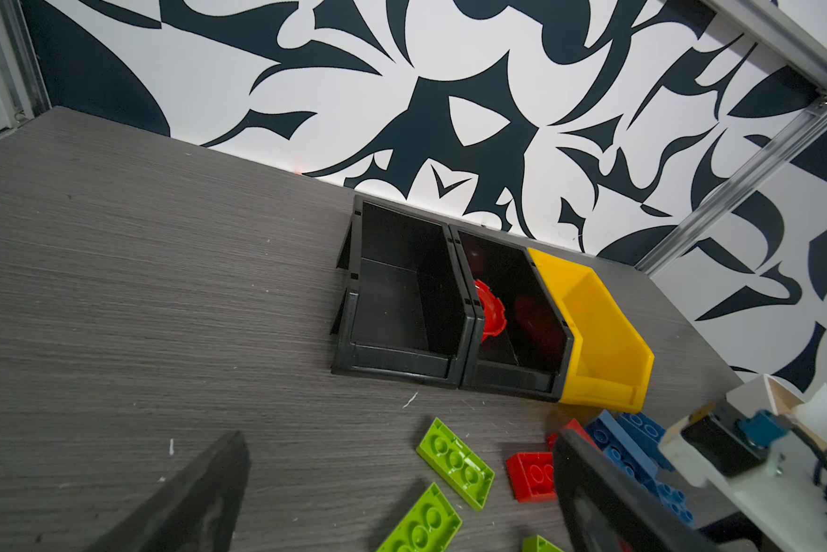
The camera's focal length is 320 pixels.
If something struck the yellow bin at pixel (x=612, y=359) on its right as seen in the photo, would the yellow bin at pixel (x=612, y=359) move toward the middle or the edge of the frame?
The middle.
If someone accidentally deleted half the image and the studs-up blue brick at pixel (x=637, y=424) survived, which half went, right or left?
Left.
If the gripper moves right in the camera's view, relative to the studs-up blue brick at pixel (x=637, y=424) is it heading toward it or away from it?
Toward it.
